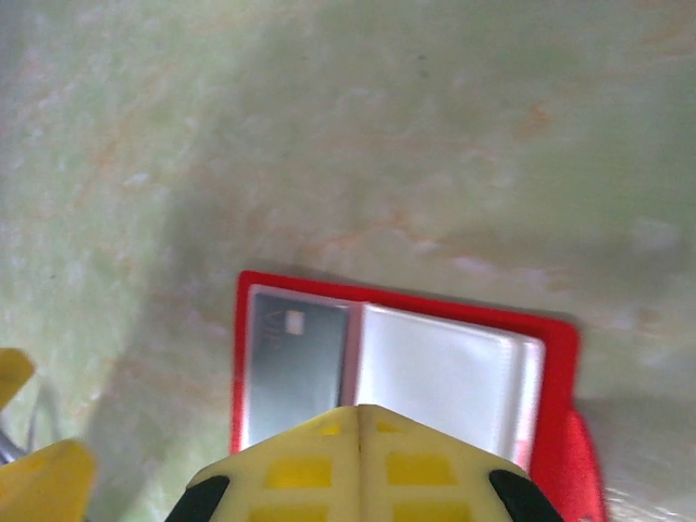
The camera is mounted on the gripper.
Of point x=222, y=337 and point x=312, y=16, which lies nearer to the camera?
Point x=312, y=16.

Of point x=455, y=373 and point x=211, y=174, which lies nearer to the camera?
Point x=455, y=373.

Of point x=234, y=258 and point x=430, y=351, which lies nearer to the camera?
Point x=430, y=351.

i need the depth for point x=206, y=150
24.8cm.

